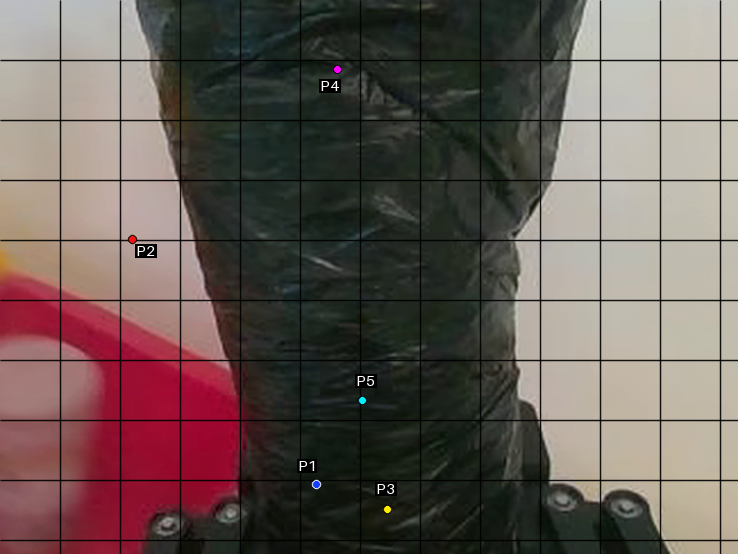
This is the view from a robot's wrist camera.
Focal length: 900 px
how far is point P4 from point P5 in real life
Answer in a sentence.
Point P5 and point P4 sit about 0.047 meters from each other.
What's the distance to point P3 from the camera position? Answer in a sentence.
The distance from the camera to point P3 is 0.130 meters.
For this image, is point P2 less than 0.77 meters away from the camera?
yes
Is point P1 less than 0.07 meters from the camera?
no
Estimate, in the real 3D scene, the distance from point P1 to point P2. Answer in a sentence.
The distance separating point P1 and point P2 is roughly 0.365 meters.
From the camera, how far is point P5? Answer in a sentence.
In camera coordinates, point P5 has a depth of 0.120 meters.
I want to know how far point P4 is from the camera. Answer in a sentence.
Seen from the camera, point P4 lies at a depth of 0.091 meters.
